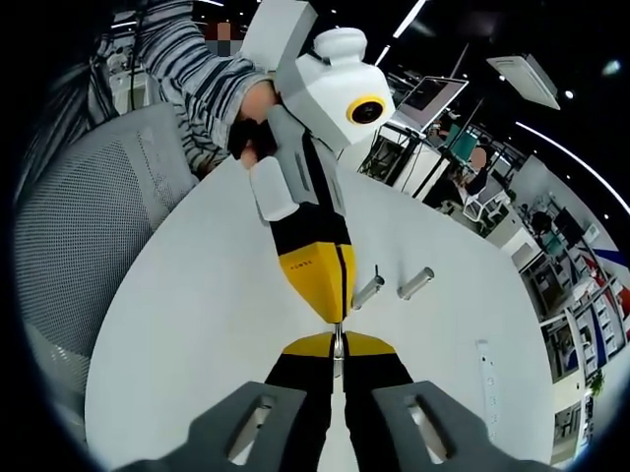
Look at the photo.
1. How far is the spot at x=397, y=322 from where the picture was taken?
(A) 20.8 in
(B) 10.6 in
B
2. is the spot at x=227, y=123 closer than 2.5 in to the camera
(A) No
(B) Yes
A
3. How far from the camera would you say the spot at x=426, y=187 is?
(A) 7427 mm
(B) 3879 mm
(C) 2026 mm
C
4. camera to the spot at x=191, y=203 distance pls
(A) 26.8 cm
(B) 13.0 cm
A
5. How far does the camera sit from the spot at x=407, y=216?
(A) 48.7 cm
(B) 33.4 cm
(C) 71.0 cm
A
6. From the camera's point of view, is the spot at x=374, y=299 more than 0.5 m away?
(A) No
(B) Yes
A
